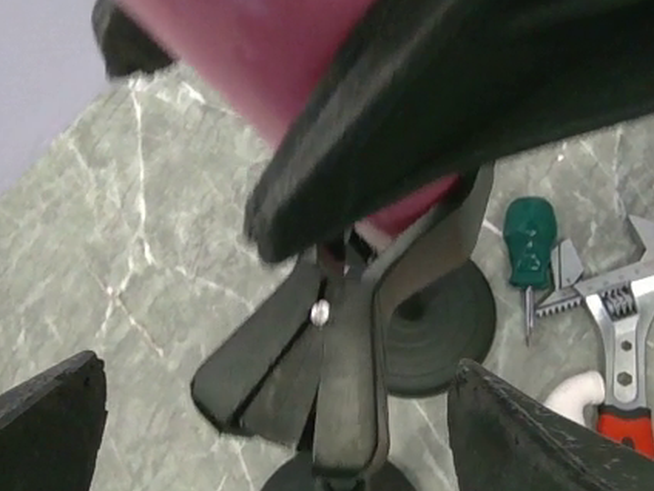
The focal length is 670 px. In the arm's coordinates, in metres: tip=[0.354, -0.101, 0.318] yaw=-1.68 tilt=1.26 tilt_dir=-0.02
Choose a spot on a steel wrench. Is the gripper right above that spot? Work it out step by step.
Steel wrench: at (633, 303)
Where the gripper would land: (276, 371)
Error right in the picture ≈ 0.140 m
Error up in the picture ≈ 0.104 m
Picture right, in the arm's axes = (cos(yaw), sin(yaw)) = (cos(-1.68), sin(-1.68)) = (-0.109, -0.994)
Picture up, in the arm's axes = (-sin(yaw), cos(yaw)) = (0.994, -0.109)
Move = error right × picture right + error up × picture up = 0.140 × (-0.109, -0.994) + 0.104 × (0.994, -0.109) = (0.088, -0.150) m
Target = tip + move = (0.354, -0.101) + (0.088, -0.150) = (0.442, -0.251) m
Length of the move = √(0.088² + (-0.150)²) = 0.174 m
Lined up (within 0.02 m)? 0.174 ≥ 0.02, so no
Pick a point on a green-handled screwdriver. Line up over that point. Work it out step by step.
Green-handled screwdriver: at (531, 237)
Where the gripper would land: (276, 371)
Error right in the picture ≈ 0.083 m
Error up in the picture ≈ 0.146 m
Picture right, in the arm's axes = (cos(yaw), sin(yaw)) = (cos(-1.68), sin(-1.68)) = (-0.109, -0.994)
Picture up, in the arm's axes = (-sin(yaw), cos(yaw)) = (0.994, -0.109)
Move = error right × picture right + error up × picture up = 0.083 × (-0.109, -0.994) + 0.146 × (0.994, -0.109) = (0.136, -0.098) m
Target = tip + move = (0.354, -0.101) + (0.136, -0.098) = (0.490, -0.199) m
Length of the move = √(0.136² + (-0.098)²) = 0.168 m
Lined up already (within 0.02 m)? 0.168 ≥ 0.02, so no
